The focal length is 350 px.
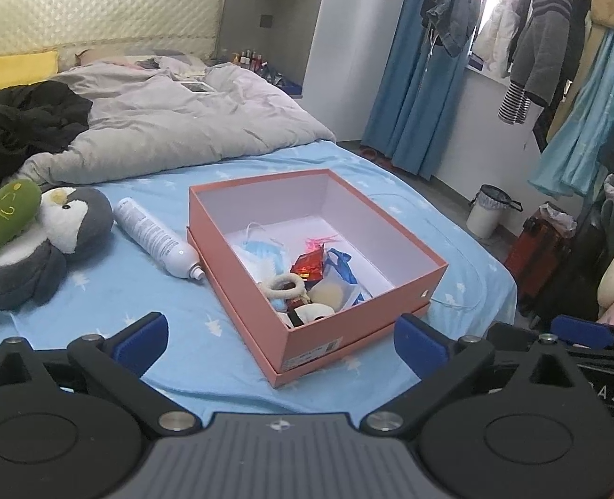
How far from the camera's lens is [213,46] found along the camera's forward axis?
184.6cm

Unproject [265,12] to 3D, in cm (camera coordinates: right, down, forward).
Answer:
(-24.4, -154.1, 190.8)

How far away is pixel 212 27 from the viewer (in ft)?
5.748

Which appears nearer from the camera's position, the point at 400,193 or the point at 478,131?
the point at 400,193

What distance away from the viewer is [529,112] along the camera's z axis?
1.760 m

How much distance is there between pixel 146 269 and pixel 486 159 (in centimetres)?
226.8

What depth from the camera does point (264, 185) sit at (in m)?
0.659

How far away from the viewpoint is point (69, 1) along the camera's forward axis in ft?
3.776

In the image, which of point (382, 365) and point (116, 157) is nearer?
point (382, 365)

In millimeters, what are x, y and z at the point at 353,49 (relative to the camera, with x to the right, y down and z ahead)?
(322, -1285, 2012)

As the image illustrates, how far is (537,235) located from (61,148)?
186.4 cm

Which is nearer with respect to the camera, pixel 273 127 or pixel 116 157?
pixel 116 157

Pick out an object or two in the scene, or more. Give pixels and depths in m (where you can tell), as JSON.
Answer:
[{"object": "crumpled grey duvet", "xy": [188, 127], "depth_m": 0.804}, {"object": "cream ring-shaped soft toy", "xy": [284, 285]}, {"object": "grey-and-white plush penguin", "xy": [43, 249], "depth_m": 0.430}, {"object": "red foil packet", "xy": [310, 262], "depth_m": 0.589}, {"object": "white cylindrical spray bottle", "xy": [154, 238], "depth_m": 0.552}, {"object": "pale-blue face mask", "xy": [259, 254], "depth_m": 0.625}]

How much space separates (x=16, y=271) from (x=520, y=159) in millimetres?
2459

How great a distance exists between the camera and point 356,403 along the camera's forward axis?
452mm

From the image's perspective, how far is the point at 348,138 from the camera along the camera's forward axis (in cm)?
256.3

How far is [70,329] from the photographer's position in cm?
41.7

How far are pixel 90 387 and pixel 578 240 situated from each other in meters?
1.767
